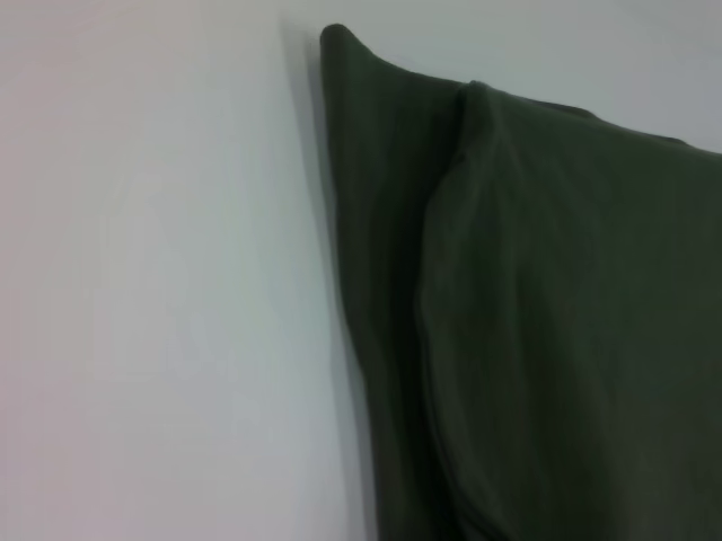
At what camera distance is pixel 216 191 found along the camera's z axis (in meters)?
0.207

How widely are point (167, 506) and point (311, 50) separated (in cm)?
16.4

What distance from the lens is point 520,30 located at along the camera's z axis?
12.73 inches

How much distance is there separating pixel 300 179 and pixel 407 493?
10.3cm

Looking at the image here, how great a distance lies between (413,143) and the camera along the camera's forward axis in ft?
0.831

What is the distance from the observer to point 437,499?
205 mm

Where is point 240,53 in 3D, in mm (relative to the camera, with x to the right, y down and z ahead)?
(-38, -75, 233)

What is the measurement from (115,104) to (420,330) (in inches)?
4.52

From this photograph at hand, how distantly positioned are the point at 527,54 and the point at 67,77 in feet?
0.680

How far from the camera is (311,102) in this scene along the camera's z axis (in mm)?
241

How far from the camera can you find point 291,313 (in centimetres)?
20.4

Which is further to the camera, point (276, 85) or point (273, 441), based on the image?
point (276, 85)

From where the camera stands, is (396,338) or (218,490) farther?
(396,338)

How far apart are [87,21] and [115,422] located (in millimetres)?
120

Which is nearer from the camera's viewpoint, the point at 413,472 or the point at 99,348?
the point at 99,348

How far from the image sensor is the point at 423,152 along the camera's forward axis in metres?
0.254

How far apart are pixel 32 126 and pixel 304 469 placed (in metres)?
0.118

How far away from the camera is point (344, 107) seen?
0.789ft

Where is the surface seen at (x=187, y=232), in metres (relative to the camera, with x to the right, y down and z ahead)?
(-0.047, -0.012, 0.197)

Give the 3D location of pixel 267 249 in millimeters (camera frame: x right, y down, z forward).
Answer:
(-26, -8, 208)

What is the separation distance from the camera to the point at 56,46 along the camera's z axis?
0.652 feet
